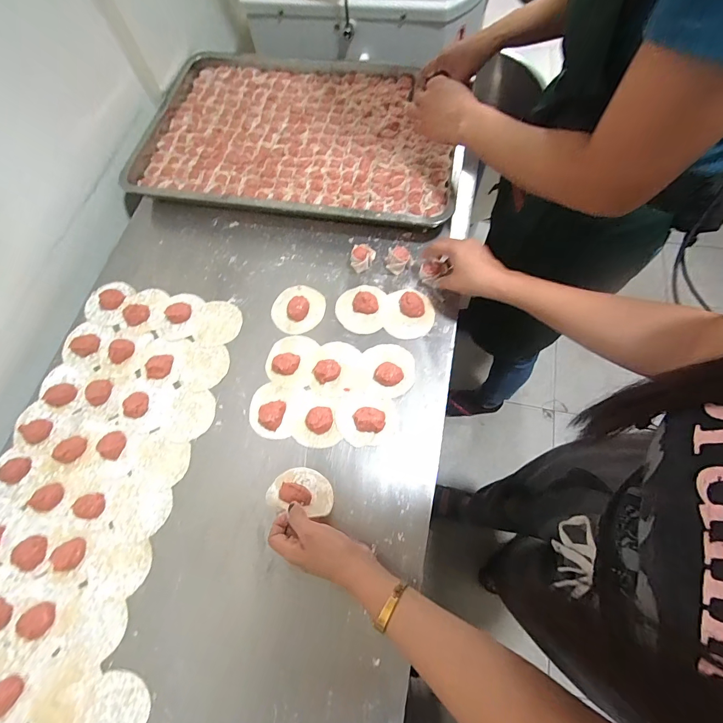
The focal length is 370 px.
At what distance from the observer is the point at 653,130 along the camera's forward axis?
31.8 centimetres

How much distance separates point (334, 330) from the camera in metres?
0.554

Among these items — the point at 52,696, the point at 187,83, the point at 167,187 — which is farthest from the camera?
the point at 187,83

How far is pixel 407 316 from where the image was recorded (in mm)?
557

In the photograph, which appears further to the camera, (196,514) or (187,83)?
(187,83)

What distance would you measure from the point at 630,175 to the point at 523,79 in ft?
3.492

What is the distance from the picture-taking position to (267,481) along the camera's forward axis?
479 mm

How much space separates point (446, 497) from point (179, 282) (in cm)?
96.8

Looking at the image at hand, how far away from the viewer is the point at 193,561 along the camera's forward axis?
0.447 m

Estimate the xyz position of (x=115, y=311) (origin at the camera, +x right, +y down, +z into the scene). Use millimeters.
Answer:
(-396, -80, 590)

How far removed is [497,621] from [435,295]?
3.139 ft

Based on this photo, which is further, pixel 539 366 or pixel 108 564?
pixel 539 366

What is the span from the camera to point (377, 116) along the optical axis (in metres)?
0.679

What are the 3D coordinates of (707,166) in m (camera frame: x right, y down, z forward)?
(0.392, -0.221, 0.416)

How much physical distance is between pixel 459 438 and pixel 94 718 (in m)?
1.053

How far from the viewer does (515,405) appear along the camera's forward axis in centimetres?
127.1

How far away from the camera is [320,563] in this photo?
373 millimetres

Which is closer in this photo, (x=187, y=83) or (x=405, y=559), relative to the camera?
(x=405, y=559)

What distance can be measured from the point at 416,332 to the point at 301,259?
0.233 metres

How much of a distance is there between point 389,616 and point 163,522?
31.1 cm

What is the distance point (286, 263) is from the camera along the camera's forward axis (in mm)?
612

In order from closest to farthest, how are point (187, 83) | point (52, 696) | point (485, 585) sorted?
point (52, 696)
point (187, 83)
point (485, 585)

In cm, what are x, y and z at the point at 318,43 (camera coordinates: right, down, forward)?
(-9.7, -71.9, 82.8)
